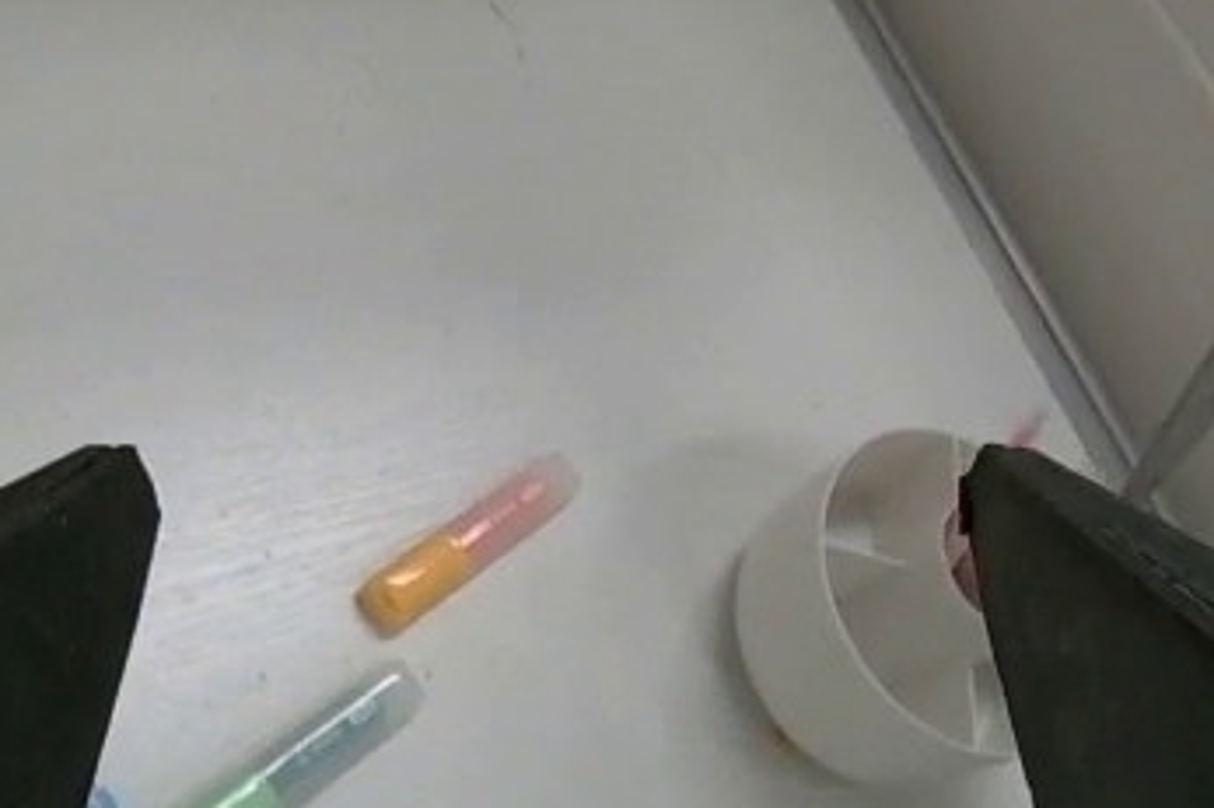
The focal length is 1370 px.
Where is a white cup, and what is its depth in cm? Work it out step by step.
Pixel: (862, 634)
Edges: (845, 459), (886, 782)
Size in the image = sqrt((886 - 845)**2 + (782 - 459)**2) = 326 px
Real size ~ 13.7 cm
Depth = focal length * real size / size in the image = 1370 * 13.7 / 326 = 57.6 cm
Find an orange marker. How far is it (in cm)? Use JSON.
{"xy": [512, 512], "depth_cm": 60.6}
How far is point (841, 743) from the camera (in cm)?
57.9
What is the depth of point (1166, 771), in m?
0.10
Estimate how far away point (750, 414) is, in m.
0.71
